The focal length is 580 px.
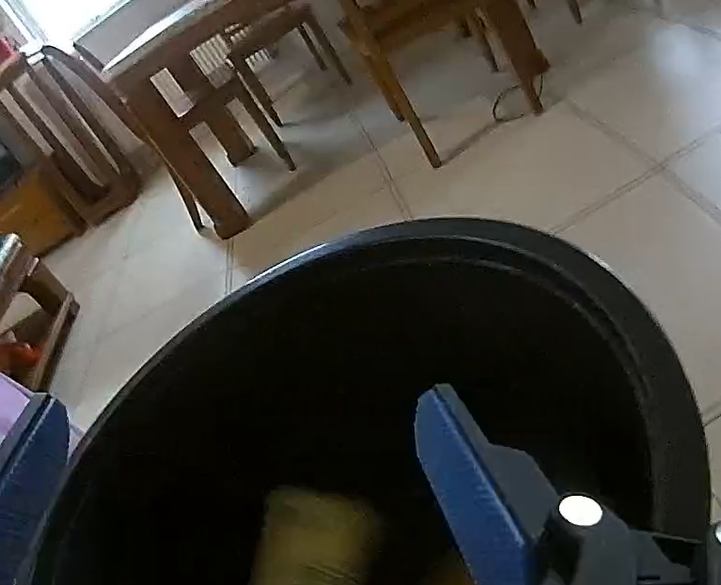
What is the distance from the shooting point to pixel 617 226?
1.236 metres

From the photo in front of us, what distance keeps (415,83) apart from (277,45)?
3.975 feet

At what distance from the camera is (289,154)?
2311 mm

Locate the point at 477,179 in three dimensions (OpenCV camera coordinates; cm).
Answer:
(34.3, -31.7, 163.9)

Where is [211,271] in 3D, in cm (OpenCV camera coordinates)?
(-53.4, -7.3, 203.8)

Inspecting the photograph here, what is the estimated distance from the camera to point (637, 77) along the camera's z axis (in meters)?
1.582

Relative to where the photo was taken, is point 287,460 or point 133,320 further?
point 133,320

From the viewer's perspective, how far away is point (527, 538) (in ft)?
0.256

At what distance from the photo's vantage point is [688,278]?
1033 mm

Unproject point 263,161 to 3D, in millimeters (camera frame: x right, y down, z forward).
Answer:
(-433, -598, 2574)

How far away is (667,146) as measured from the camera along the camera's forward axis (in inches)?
51.91

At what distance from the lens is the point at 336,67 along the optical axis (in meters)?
2.802

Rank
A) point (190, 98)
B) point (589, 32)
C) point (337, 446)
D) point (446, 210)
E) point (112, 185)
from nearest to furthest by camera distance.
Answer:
point (337, 446) → point (446, 210) → point (589, 32) → point (190, 98) → point (112, 185)

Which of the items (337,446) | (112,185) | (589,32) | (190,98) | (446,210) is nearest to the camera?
(337,446)

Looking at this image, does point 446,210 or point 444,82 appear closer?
point 446,210

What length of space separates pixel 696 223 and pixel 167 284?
179.7 cm

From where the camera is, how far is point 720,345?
0.900m

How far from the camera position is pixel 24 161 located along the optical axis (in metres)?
3.108

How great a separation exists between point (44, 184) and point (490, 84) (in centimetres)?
255.4

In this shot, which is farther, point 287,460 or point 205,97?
point 205,97

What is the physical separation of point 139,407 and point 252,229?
1897 mm

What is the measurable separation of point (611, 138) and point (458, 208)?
0.483m

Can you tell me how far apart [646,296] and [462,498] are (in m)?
1.114
